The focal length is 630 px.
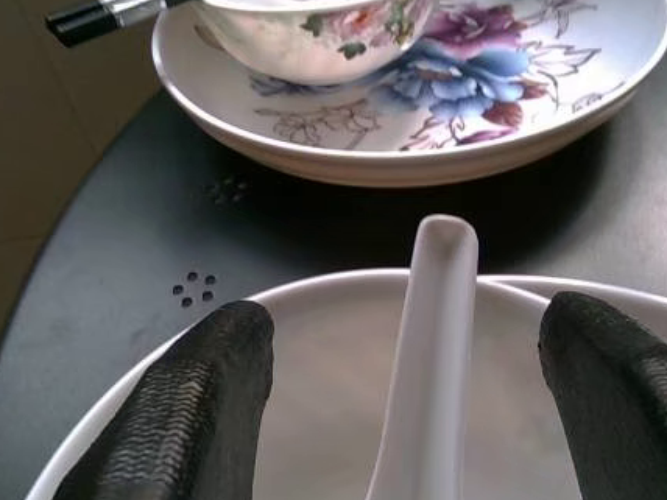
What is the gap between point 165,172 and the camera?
0.866 ft

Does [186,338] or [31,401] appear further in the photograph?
[31,401]

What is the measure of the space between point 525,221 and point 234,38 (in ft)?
0.421

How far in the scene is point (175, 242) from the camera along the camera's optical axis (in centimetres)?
24.0

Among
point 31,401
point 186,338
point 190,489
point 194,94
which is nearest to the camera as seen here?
point 190,489

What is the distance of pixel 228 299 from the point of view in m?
0.217

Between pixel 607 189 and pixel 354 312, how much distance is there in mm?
119

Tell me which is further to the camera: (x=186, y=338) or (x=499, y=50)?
(x=499, y=50)

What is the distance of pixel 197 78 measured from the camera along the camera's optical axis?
0.254 meters

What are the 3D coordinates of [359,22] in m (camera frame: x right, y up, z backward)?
(0.009, 0.081, -0.227)

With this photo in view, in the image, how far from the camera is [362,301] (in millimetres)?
164

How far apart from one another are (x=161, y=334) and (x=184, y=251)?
0.037 meters

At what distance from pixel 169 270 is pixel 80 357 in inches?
1.73

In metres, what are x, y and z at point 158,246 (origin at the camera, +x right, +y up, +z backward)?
(-0.066, 0.001, -0.239)

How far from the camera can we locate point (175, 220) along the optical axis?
0.247 metres

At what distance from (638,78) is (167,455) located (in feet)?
0.673

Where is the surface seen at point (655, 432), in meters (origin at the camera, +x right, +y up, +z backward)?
(0.034, -0.019, -0.064)

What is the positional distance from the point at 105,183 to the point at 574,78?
0.646 feet

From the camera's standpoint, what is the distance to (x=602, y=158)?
9.29 inches

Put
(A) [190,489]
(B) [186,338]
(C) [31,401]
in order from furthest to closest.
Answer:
1. (C) [31,401]
2. (B) [186,338]
3. (A) [190,489]

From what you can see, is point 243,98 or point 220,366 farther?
point 243,98

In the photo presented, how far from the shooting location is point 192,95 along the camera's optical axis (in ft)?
0.797

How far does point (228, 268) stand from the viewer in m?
0.227
